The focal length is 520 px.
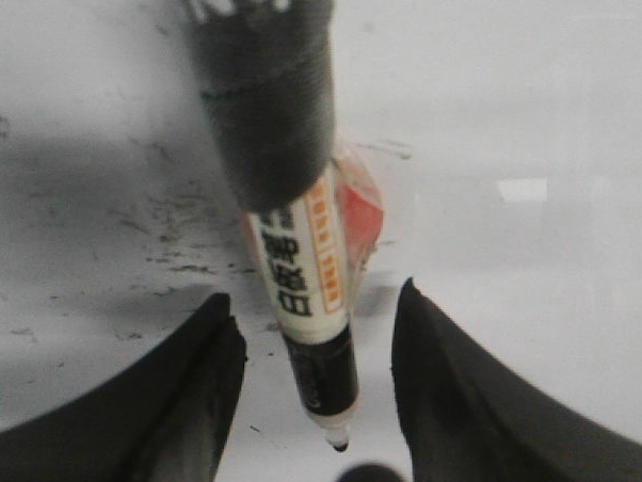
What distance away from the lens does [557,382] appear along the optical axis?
0.167 m

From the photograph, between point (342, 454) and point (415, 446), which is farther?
point (342, 454)

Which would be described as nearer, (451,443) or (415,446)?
(451,443)

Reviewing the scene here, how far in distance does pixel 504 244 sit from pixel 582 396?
0.079 m

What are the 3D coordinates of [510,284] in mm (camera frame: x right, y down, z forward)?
(48, 11, 135)

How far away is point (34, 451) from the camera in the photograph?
0.064 m

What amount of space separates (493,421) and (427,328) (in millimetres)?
32

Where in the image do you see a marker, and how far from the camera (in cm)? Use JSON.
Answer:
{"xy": [315, 301], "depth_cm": 9.6}

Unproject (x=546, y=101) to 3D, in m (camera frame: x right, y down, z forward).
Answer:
(0.043, -0.027, 0.099)

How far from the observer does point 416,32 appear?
0.292 ft

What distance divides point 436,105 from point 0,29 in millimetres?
78

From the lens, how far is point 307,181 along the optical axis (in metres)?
0.078

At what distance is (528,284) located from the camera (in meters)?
0.135

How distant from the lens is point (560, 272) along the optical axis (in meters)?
0.132

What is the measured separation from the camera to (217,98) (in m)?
0.067

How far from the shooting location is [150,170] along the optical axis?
10.8 cm

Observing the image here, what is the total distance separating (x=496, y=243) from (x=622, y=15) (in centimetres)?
5.5

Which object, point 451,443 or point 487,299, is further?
point 487,299
